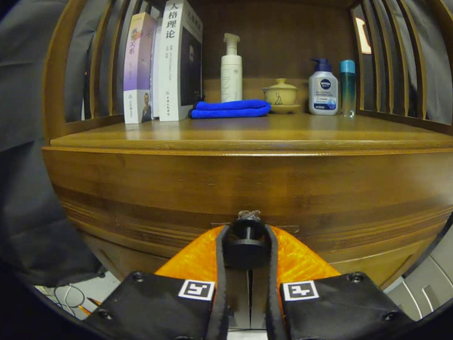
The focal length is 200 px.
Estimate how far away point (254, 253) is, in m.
0.12
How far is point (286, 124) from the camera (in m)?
0.24
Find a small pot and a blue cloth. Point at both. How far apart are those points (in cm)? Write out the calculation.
Small pot: pixel (278, 94), depth ≈ 38.3 cm
Blue cloth: pixel (237, 109), depth ≈ 33.2 cm
Offset across the image ≈ 9.1 cm
Depth offset = 38.3 - 33.2 = 5.1 cm
Distance = √(offset across the image² + depth offset²) = √(9.1² + 5.1²) = 10.4 cm
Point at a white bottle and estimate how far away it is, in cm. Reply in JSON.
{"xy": [232, 60], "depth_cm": 35.6}
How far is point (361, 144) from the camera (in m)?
0.15
